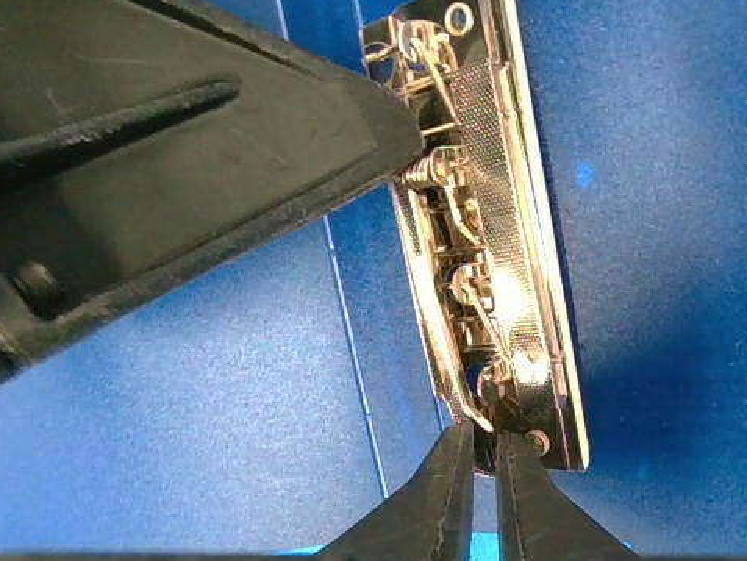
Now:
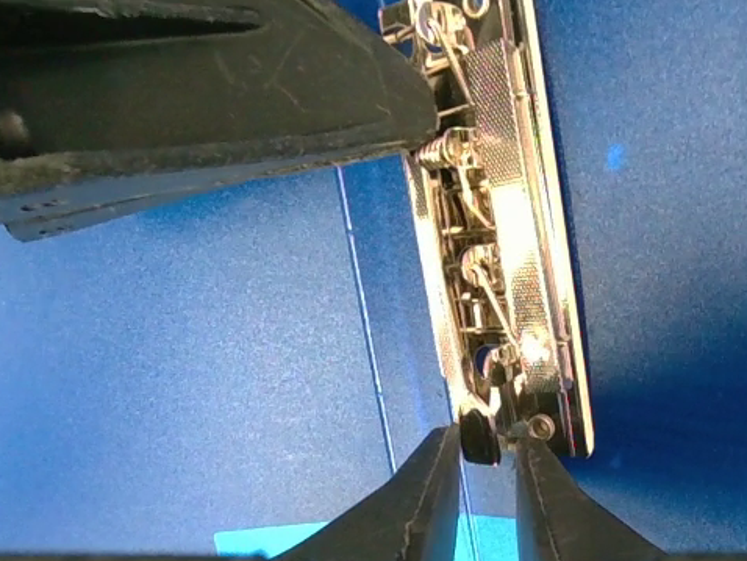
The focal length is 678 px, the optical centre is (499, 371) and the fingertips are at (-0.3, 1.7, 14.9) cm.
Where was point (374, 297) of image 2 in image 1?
[358, 318]
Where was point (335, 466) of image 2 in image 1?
[324, 490]
